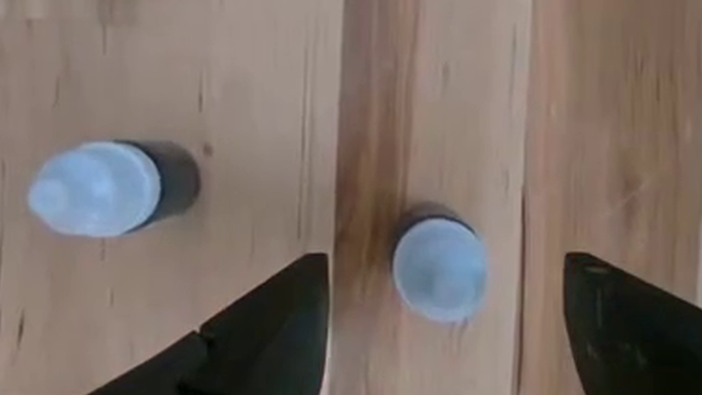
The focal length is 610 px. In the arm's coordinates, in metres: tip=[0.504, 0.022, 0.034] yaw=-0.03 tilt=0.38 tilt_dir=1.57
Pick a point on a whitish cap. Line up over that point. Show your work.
Whitish cap: at (440, 269)
Spot straight below the gripper: (450, 277)
Gap right in the picture ≈ -0.002 m
Gap up in the picture ≈ 0.002 m
Picture right, in the arm's axes = (cos(yaw), sin(yaw)) = (cos(-0.03), sin(-0.03)) = (1.000, -0.030)
Picture up, in the arm's axes = (-sin(yaw), cos(yaw)) = (0.030, 1.000)
Move = gap right × picture right + gap up × picture up = -0.002 × (1.000, -0.030) + 0.002 × (0.030, 1.000) = (-0.002, 0.002) m
New position = tip + move = (0.504, 0.022) + (-0.002, 0.002) = (0.502, 0.024) m
Distance to move = √((-0.002)² + 0.002²) = 0.003 m
Lined up to begin with (within 0.02 m)? 0.003 < 0.02, so yes
